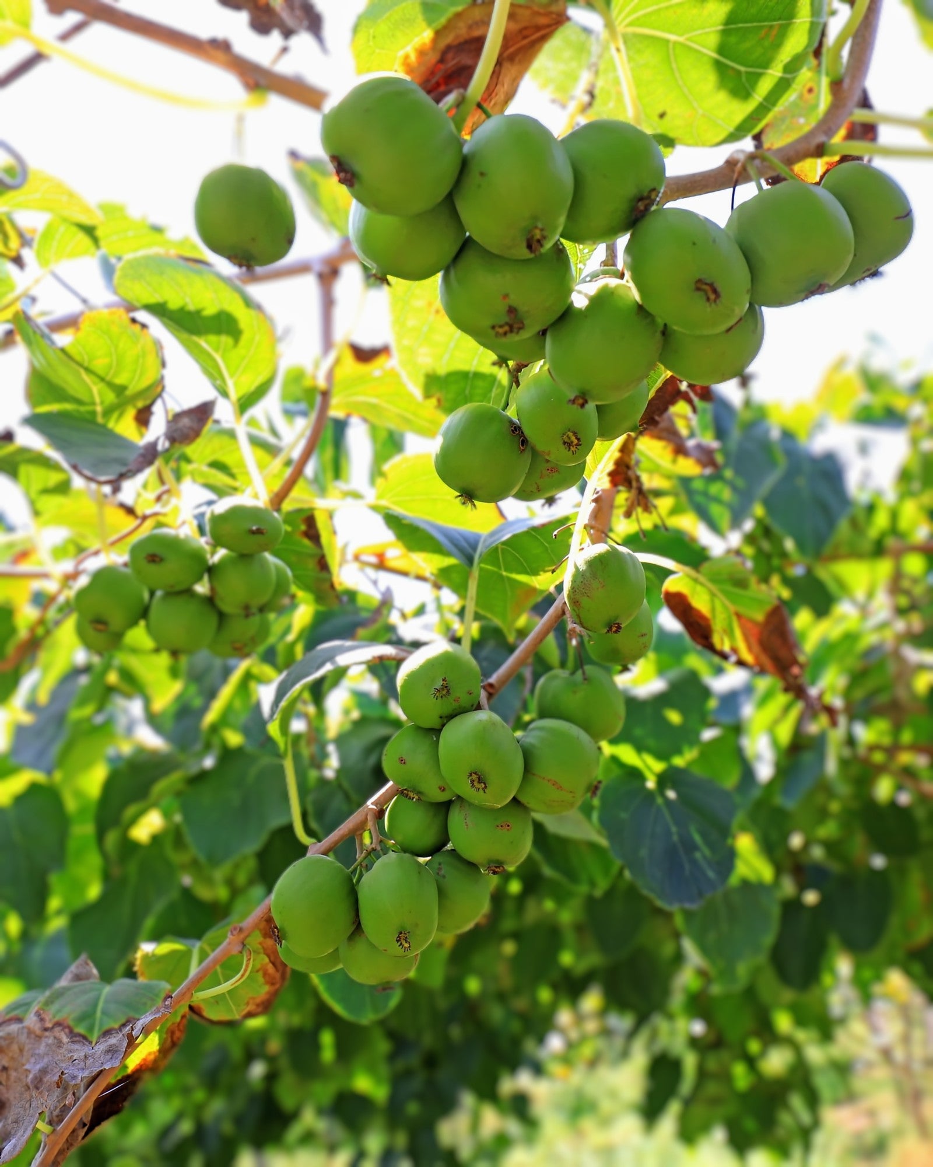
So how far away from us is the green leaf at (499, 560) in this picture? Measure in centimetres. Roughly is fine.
39 centimeters

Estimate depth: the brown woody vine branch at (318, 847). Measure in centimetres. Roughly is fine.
31 centimeters

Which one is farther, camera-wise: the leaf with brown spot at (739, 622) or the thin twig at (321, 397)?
The thin twig

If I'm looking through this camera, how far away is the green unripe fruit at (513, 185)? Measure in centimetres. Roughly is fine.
25 centimeters

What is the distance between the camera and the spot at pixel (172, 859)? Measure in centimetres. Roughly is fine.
60 centimeters

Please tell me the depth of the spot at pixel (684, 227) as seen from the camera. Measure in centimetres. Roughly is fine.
26 centimeters

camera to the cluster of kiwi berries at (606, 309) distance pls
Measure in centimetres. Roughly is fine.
27 centimeters

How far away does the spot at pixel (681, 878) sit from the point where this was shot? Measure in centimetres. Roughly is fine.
43 centimeters

